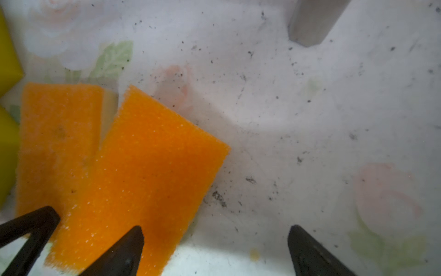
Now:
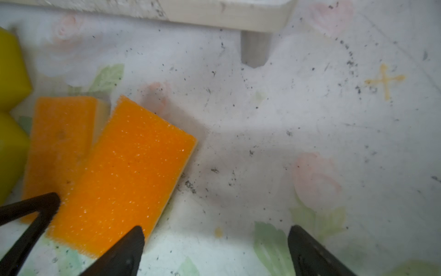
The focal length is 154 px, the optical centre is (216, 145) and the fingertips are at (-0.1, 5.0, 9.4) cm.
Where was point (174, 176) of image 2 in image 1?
[202, 190]
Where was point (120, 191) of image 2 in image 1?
[135, 208]
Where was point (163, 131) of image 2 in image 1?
[186, 135]
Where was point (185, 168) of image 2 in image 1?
[214, 180]
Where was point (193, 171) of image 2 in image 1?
[222, 179]
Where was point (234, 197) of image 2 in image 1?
[275, 215]
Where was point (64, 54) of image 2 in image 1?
[58, 28]
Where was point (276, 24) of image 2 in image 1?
out of view
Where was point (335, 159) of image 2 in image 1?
[416, 172]
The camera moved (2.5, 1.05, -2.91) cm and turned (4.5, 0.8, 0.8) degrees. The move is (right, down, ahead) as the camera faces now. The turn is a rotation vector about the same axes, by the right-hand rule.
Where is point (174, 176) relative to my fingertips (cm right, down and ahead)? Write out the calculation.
In image 1: (202, 190)
Lens distortion: small
With the camera's turn undone = (202, 190) rotated by (-4.5, -0.8, -0.8) degrees = (200, 204)
Parallax in y = 204 - 176 = 28 px
Pixels from centre = 204 - 145 = 59 px
Depth = (focal length · move down - pixels from centre · move ahead) / parallax = (154 · 1.05 - 59 · (-2.91)) / 28 = (161.7 - (-171.69)) / 28 = 333.39 / 28 = 11.9 cm
Right of the camera ≈ -3.3 cm
Down from the camera ≈ 2.2 cm
From the fingertips = (right, down, depth) - fingertips = (-3.3, 2.2, 11.9) - (-0.1, 5.0, 9.4) = (-3.2, -2.8, 2.5) cm
Would the fingertips close on that exact spot? no
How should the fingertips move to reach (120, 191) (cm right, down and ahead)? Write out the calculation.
In image 1: (135, 208)
Lens distortion: small
With the camera's turn undone = (135, 208) rotated by (-4.5, -0.8, -0.8) degrees = (130, 224)
Parallax in y = 224 - 191 = 33 px
Pixels from centre = 224 - 145 = 79 px
Depth = (focal length · move down - pixels from centre · move ahead) / parallax = (154 · 1.05 - 79 · (-2.91)) / 33 = (161.7 - (-229.89)) / 33 = 391.59 / 33 = 11.9 cm
Right of the camera ≈ -7.4 cm
Down from the camera ≈ 3.3 cm
From the fingertips = (right, down, depth) - fingertips = (-7.4, 3.3, 11.9) - (-0.1, 5.0, 9.4) = (-7.3, -1.7, 2.5) cm
Would the fingertips close on that exact spot? no
